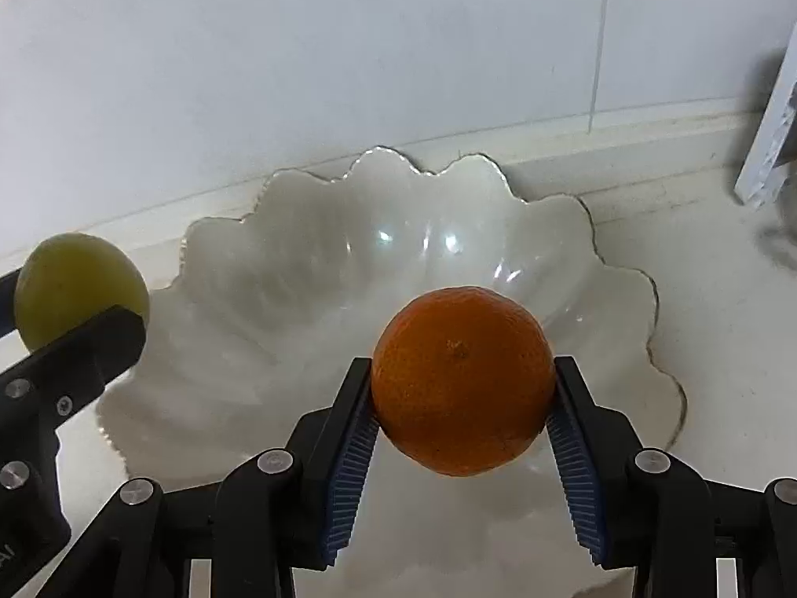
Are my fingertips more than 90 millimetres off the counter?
Yes.
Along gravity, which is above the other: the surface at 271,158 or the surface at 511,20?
It's the surface at 511,20.
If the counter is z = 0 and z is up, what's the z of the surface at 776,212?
It's 0 millimetres up.
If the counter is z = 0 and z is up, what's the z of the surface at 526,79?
Its height is 98 millimetres.
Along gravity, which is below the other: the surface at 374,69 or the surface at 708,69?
It's the surface at 708,69.
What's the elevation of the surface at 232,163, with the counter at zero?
It's 80 millimetres up.
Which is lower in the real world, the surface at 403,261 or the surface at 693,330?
It's the surface at 693,330.
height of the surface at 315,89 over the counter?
It's 118 millimetres up.
